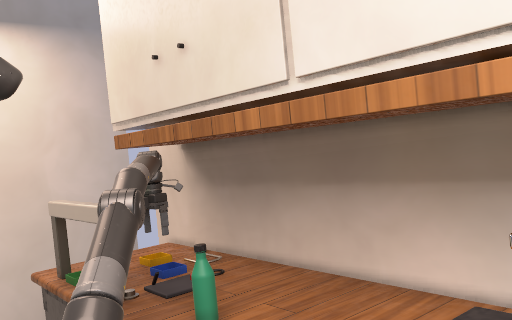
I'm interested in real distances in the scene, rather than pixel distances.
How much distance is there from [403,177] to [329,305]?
0.407 m

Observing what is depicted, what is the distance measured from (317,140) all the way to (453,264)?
0.568 meters

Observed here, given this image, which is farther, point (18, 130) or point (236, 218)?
point (18, 130)

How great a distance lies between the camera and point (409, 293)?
1315mm

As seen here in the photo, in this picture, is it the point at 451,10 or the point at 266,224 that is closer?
the point at 451,10

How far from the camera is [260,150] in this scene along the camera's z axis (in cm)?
183.0

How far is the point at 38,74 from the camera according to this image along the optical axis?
9.856 feet

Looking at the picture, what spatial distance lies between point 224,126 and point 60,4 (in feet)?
7.269

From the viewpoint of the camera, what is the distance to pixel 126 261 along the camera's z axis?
1026mm

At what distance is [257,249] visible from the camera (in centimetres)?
190.1

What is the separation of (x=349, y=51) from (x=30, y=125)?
8.176 ft

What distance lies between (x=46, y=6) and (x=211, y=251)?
6.568 ft

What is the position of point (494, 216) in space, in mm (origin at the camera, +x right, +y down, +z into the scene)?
(574, 136, 1163)

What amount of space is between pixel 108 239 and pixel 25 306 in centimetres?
226.7

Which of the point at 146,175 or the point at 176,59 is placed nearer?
the point at 146,175

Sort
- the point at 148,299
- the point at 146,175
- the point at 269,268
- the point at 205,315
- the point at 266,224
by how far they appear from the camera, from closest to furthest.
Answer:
the point at 205,315, the point at 146,175, the point at 148,299, the point at 269,268, the point at 266,224

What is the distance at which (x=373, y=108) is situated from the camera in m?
1.019

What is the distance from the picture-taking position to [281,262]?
1.795 metres

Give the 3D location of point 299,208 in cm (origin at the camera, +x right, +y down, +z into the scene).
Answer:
(15.2, 17.0, 169.2)

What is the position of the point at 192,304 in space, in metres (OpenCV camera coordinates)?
(-0.185, 0.420, 1.405)

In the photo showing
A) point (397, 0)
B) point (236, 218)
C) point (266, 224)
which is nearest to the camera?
point (397, 0)

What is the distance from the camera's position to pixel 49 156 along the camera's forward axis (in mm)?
3025

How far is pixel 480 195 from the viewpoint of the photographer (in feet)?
3.886
